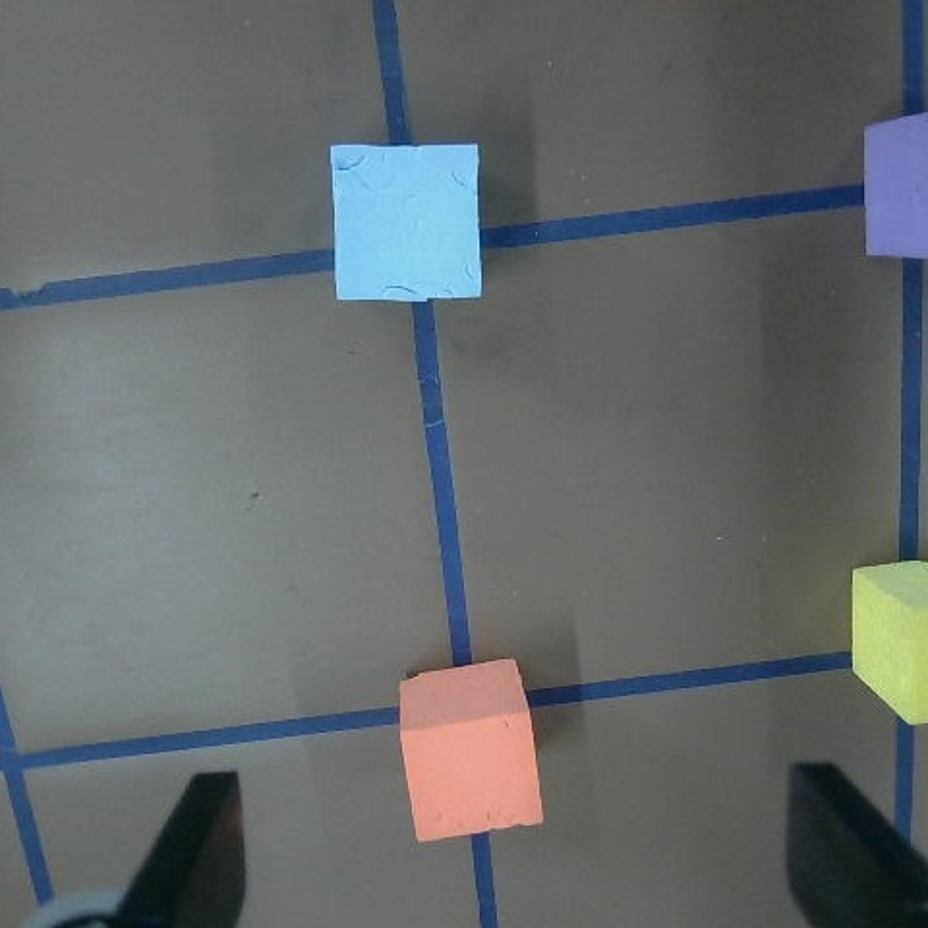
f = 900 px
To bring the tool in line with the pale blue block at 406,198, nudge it left.
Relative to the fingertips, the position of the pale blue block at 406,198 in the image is higher.
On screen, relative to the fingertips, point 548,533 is higher.
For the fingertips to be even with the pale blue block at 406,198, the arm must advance 217 mm.
